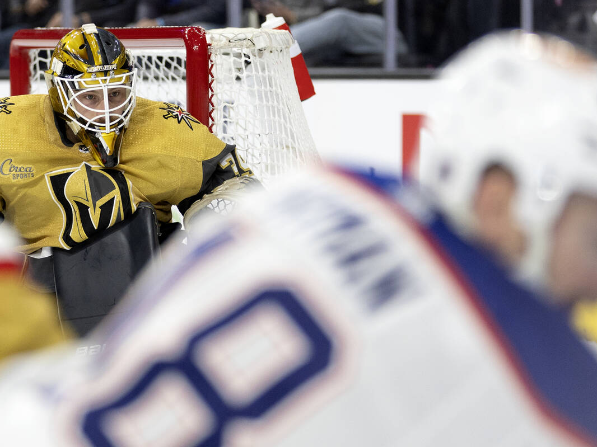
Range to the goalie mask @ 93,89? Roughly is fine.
about 3.2 metres
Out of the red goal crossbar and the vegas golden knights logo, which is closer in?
the vegas golden knights logo
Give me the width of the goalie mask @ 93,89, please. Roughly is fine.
about 0.2 metres
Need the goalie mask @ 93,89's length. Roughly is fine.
about 0.3 metres
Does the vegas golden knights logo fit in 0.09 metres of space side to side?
no
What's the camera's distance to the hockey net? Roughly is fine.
about 3.6 metres
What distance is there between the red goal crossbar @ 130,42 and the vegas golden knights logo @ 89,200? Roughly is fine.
about 0.7 metres
